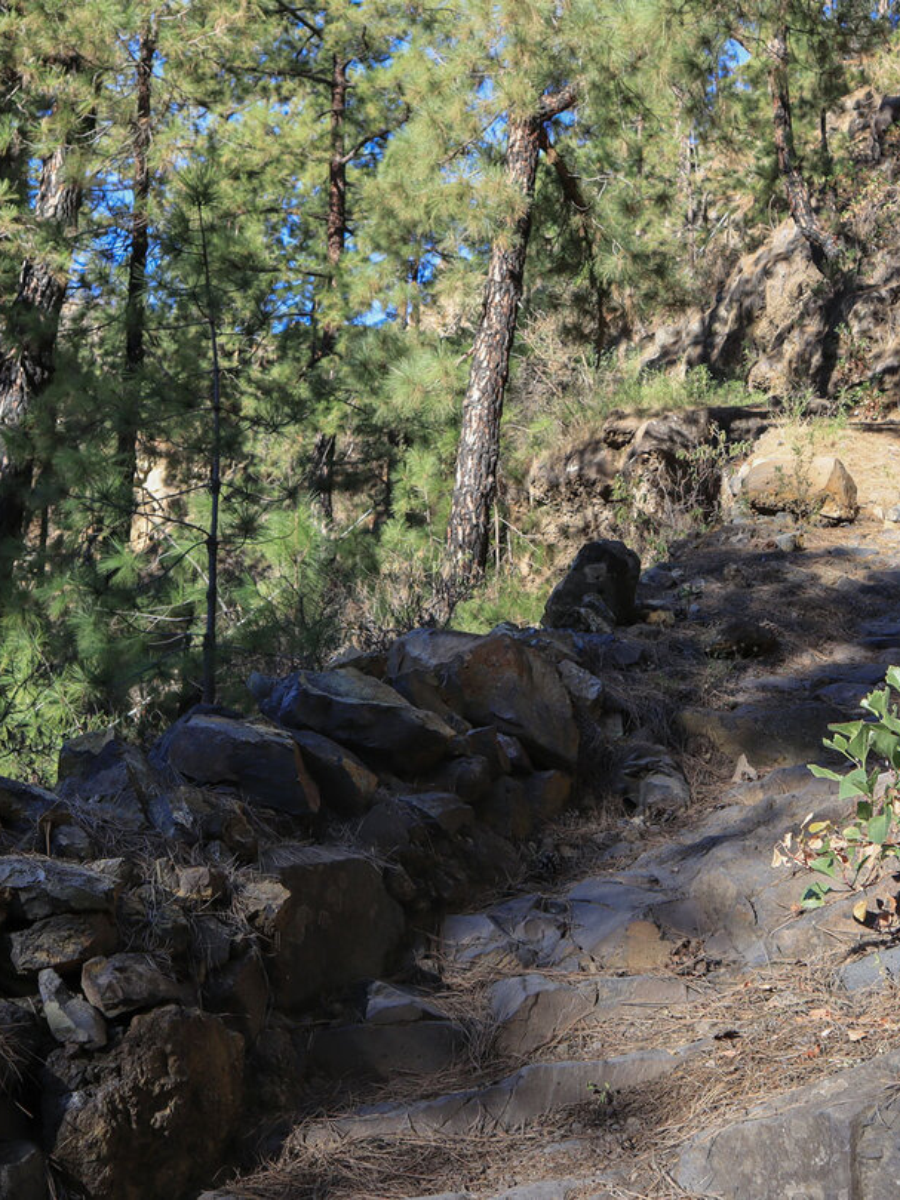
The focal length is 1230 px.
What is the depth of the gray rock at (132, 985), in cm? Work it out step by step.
Opposite edges: (87, 1000), (175, 977)
Actual span ≈ 24.0 cm
Span in pixels = √((175 − 87)² + (1000 − 977)²) = 91 px
Distance = focal length × actual span / span in pixels = 1230 × 24.0 / 91 = 324.4 cm
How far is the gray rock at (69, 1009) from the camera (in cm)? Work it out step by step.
Opposite edges: (37, 980), (107, 1043)
Actual span ≈ 24.0 cm
Span in pixels = √((107 − 37)² + (1043 − 980)²) = 94 px
Distance = focal length × actual span / span in pixels = 1230 × 24.0 / 94 = 314.0 cm
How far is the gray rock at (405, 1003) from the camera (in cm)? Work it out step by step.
Opposite edges: (365, 1006), (446, 1015)
Actual span ≈ 26.2 cm
Span in pixels = √((446 − 365)² + (1015 − 1006)²) = 81 px
Distance = focal length × actual span / span in pixels = 1230 × 26.2 / 81 = 397.9 cm
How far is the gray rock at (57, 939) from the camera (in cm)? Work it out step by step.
Opposite edges: (10, 952), (118, 937)
Actual span ≈ 28.9 cm
Span in pixels = √((118 − 10)² + (952 − 937)²) = 109 px
Distance = focal length × actual span / span in pixels = 1230 × 28.9 / 109 = 326.1 cm
